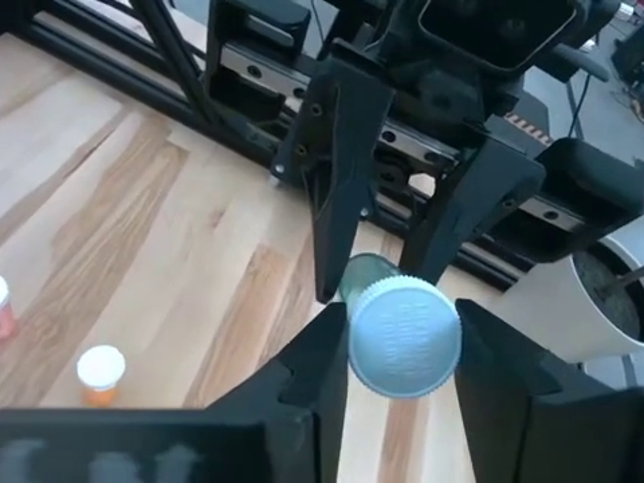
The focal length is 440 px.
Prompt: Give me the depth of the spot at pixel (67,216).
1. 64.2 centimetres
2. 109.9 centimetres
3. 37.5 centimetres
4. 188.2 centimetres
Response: 3. 37.5 centimetres

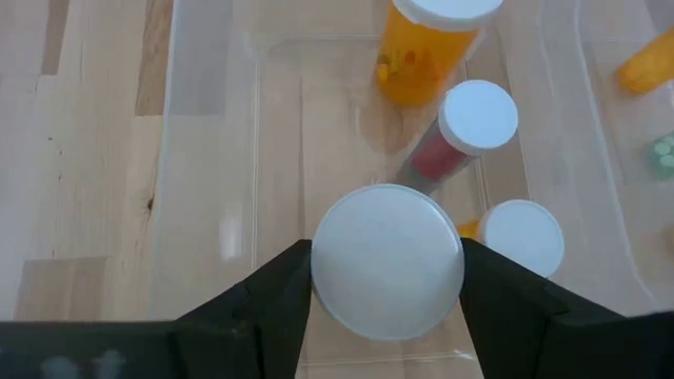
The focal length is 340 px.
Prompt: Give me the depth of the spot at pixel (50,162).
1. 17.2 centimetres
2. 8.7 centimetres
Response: 1. 17.2 centimetres

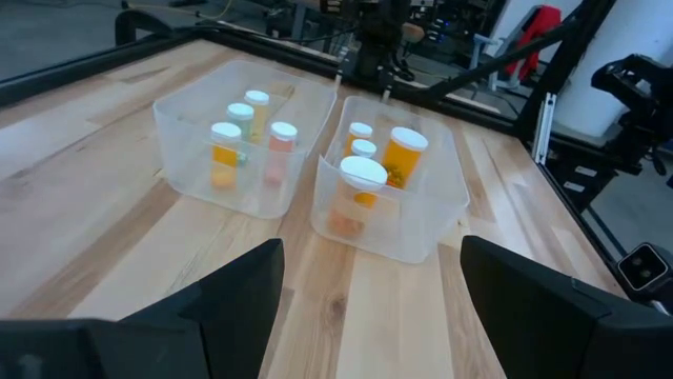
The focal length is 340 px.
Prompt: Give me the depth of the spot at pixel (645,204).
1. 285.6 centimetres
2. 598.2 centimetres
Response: 1. 285.6 centimetres

